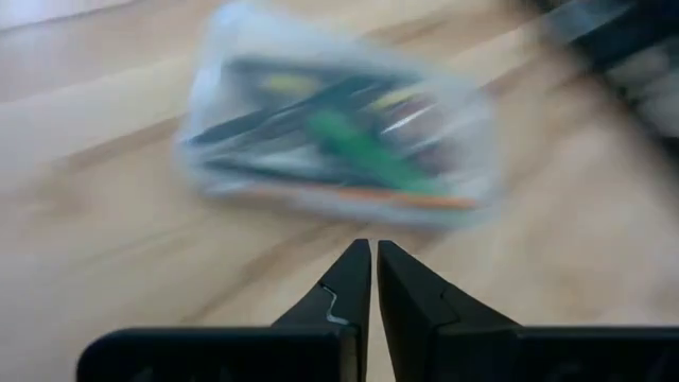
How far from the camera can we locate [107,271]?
187 mm

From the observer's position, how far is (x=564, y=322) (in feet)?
0.94

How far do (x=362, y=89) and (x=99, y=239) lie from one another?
22.3 centimetres

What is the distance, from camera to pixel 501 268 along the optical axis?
0.28 metres

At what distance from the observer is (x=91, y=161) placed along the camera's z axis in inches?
8.02

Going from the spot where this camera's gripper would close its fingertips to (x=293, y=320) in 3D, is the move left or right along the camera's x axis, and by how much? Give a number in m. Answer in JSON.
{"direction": "left", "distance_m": 0.019}

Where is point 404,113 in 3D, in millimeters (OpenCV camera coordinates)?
(56, -73, 309)

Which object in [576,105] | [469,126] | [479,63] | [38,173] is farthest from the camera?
[576,105]

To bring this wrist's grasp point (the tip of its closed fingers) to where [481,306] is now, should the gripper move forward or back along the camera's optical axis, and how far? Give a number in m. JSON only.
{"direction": "back", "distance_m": 0.045}

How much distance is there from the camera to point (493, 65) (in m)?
0.38

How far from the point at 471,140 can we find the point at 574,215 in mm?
132

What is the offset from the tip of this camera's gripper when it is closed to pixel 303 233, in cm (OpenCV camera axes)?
(-3.6, 0.8, 12.5)

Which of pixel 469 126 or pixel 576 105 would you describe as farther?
pixel 576 105

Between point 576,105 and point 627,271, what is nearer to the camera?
point 627,271

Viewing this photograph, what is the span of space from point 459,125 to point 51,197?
0.32 metres

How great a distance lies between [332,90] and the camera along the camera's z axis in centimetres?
28.9

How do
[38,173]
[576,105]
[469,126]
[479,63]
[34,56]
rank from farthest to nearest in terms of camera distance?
[576,105] > [479,63] > [469,126] > [34,56] > [38,173]

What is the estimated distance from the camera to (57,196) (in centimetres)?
19.1

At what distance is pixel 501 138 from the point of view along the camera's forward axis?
0.34 m

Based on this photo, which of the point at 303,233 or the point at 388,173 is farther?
the point at 388,173

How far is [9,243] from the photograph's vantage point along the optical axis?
0.577 ft

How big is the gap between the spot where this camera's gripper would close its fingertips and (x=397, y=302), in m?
0.03

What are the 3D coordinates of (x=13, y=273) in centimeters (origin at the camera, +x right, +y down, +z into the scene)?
(-16.7, 4.0, 17.2)

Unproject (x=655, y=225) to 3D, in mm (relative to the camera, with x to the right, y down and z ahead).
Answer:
(353, 35, 384)

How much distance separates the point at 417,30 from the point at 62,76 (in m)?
0.31

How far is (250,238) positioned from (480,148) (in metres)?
0.23

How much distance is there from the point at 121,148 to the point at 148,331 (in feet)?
0.71
